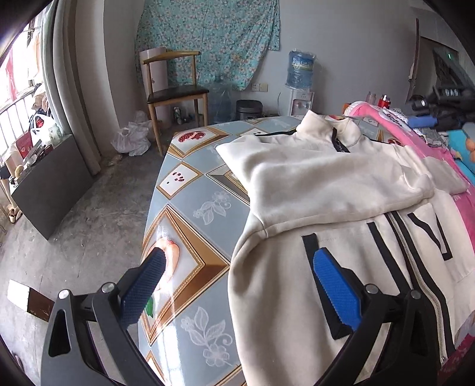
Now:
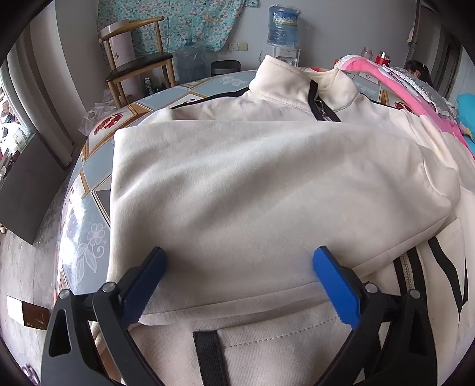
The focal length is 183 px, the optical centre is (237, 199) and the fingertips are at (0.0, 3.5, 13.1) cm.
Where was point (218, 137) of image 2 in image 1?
[291, 154]
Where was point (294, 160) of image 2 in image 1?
[330, 168]
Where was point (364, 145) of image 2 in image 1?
[365, 164]
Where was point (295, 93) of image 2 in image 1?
[324, 136]
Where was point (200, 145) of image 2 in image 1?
[283, 157]
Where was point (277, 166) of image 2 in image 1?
[323, 169]
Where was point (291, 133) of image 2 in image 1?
[327, 156]
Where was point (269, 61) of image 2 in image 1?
[310, 114]
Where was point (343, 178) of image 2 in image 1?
[354, 179]
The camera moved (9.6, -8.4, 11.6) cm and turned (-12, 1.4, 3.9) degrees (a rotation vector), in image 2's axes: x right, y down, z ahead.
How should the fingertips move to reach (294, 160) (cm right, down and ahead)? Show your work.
In image 1: (330, 168)
Lens distortion: too large to triangulate
Depth ≈ 14.0 cm
Right of the camera ≈ 4.6 cm
Down from the camera ≈ -3.1 cm
Offset = (right, down, depth) - fingertips = (4.6, -3.1, 14.0) - (0.0, 3.5, 13.1) = (4.6, -6.6, 0.9) cm
Between the fingers? no
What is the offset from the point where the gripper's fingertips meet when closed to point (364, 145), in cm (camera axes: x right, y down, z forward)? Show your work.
In image 1: (365, 164)
Lens distortion: too large to triangulate
Depth ≈ 15.2 cm
Right of the camera ≈ 13.3 cm
Down from the camera ≈ -5.7 cm
Offset = (right, down, depth) - fingertips = (13.3, -5.7, 15.2) - (0.0, 3.5, 13.1) = (13.3, -9.2, 2.1) cm
Between the fingers? no
